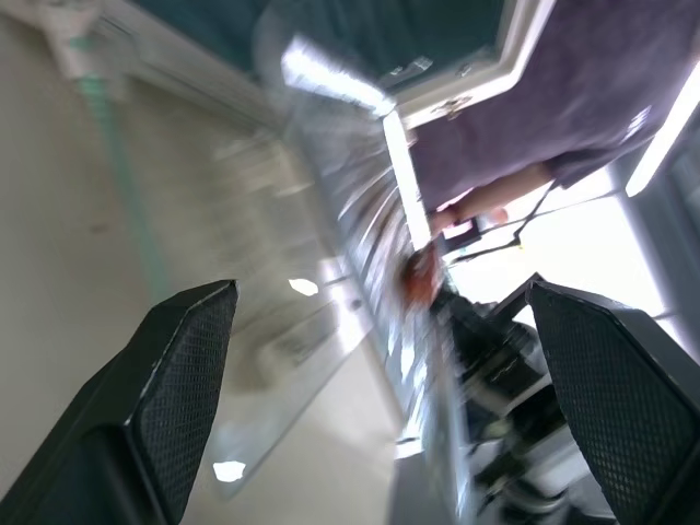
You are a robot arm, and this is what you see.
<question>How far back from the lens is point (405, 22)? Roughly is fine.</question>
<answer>32cm</answer>
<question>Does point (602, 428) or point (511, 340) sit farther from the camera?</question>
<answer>point (511, 340)</answer>
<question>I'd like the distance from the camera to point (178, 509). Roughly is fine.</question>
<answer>7cm</answer>
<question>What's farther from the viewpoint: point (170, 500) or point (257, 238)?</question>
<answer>point (257, 238)</answer>
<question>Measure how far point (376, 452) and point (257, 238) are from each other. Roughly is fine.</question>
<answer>23cm</answer>
